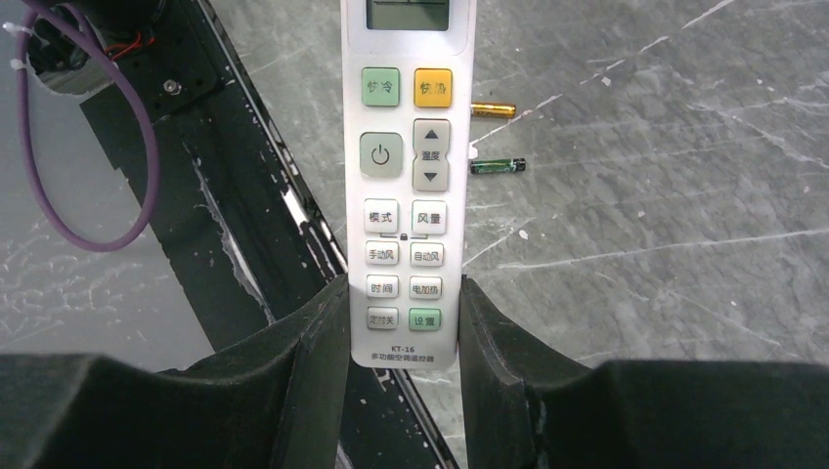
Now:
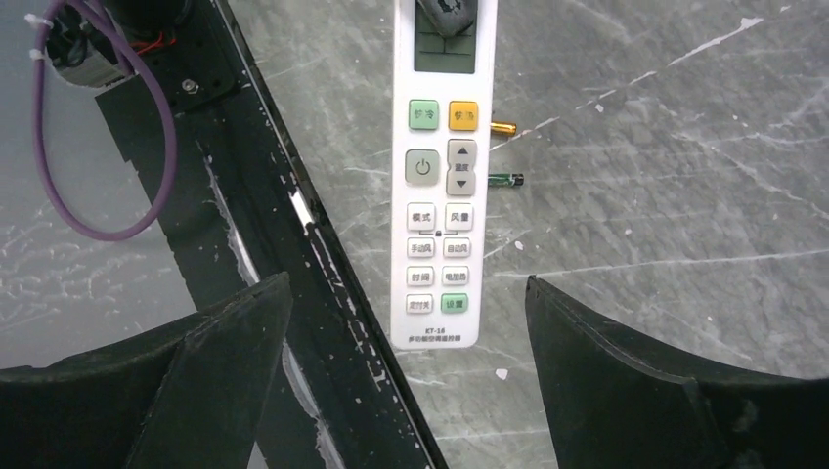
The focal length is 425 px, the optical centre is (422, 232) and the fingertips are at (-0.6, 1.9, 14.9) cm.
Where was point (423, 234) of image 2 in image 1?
[385, 236]
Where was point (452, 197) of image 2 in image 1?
[419, 193]
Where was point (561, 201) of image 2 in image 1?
[567, 185]
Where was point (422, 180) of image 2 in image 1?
[381, 171]
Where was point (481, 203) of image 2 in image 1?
[459, 199]
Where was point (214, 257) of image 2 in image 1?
[210, 262]
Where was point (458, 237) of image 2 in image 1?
[428, 242]
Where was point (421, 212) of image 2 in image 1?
[381, 211]
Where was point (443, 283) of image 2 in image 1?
[410, 296]
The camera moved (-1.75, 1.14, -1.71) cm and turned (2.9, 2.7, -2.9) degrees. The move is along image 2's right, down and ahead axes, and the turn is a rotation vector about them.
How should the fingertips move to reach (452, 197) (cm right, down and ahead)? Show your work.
Match in image 1: (419, 193)
Lens distortion: small
Without the rotation = (419, 193) rotated by (-2.9, -2.7, 2.9) degrees = (400, 214)
Parallax in x = 400 - 452 = -52 px
Pixels from centre = 400 - 422 = -22 px
Depth = (focal length * move right - pixels from centre * move ahead) / parallax = (425 * (-1.75) - (-22) * (-1.71)) / (-52) = (-743.75 - 37.62) / (-52) = -781.37 / (-52) = 15.0 cm
Right of the camera = (x - centre x) * depth / focal length = (452 - 422) * 15.0 / 425 = 1.1 cm
Down from the camera = (y - centre y) * depth / focal length = (197 - 232) * 15.0 / 425 = -1.2 cm
From the fingertips = (right, down, depth) - fingertips = (1.1, -1.2, 15.0) - (-0.6, 1.9, 14.9) = (1.7, -3.1, 0.1) cm
Would closing now pinch that exact spot? no
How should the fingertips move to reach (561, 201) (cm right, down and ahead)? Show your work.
Match in image 1: (567, 185)
Lens distortion: small
Without the rotation = (567, 185) rotated by (-2.9, -2.7, 2.9) degrees = (546, 214)
Parallax in x = 546 - 561 = -15 px
Pixels from centre = 546 - 422 = 124 px
Depth = (focal length * move right - pixels from centre * move ahead) / parallax = (425 * (-1.75) - 124 * (-1.71)) / (-15) = (-743.75 - (-212.04)) / (-15) = -531.71 / (-15) = 35.4 cm
Right of the camera = (x - centre x) * depth / focal length = (561 - 422) * 35.4 / 425 = 11.6 cm
Down from the camera = (y - centre y) * depth / focal length = (201 - 232) * 35.4 / 425 = -2.6 cm
From the fingertips = (right, down, depth) - fingertips = (11.6, -2.6, 35.4) - (-0.6, 1.9, 14.9) = (12.2, -4.5, 20.5) cm
Would closing now pinch that exact spot? no
